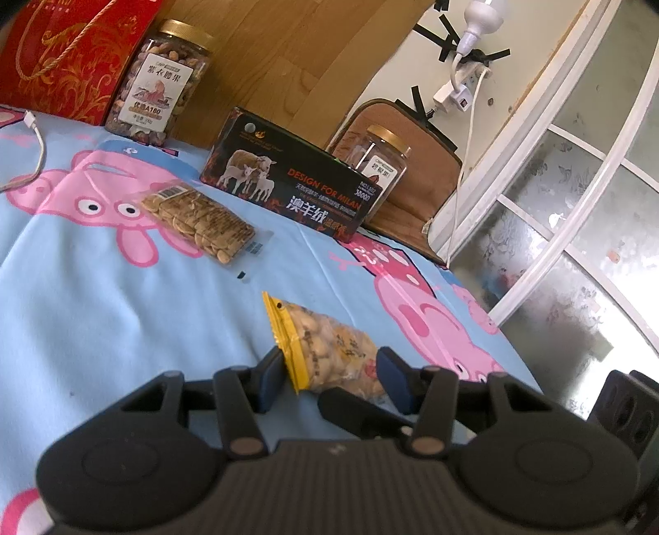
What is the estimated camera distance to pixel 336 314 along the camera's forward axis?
0.232m

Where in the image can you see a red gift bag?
(70, 58)

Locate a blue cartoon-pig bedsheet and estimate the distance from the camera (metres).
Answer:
(103, 313), 0.107 metres

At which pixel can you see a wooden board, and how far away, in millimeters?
(288, 62), 407 millimeters

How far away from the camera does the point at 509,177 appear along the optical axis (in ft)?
2.277

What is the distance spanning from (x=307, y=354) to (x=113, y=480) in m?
0.100

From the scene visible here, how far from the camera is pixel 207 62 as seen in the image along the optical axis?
0.905 ft

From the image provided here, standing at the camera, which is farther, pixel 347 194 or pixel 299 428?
pixel 347 194

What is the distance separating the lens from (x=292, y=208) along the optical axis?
13.17 inches

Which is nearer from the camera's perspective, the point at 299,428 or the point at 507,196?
the point at 299,428

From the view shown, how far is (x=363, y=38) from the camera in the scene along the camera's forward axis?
41.3cm

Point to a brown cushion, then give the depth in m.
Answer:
(412, 198), 0.705 m

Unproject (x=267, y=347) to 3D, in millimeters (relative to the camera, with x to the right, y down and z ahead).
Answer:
(-38, 36, 162)

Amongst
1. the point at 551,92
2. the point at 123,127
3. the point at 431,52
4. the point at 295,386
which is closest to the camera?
the point at 295,386

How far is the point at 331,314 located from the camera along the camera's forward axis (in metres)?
0.227

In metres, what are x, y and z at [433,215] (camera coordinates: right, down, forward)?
(0.257, -0.180, 0.776)

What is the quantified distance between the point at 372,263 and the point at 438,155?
1.403ft

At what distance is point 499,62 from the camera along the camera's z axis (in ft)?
1.762

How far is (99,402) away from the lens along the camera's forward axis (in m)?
0.079

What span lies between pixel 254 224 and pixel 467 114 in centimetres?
61.4

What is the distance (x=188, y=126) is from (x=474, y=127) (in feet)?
2.144
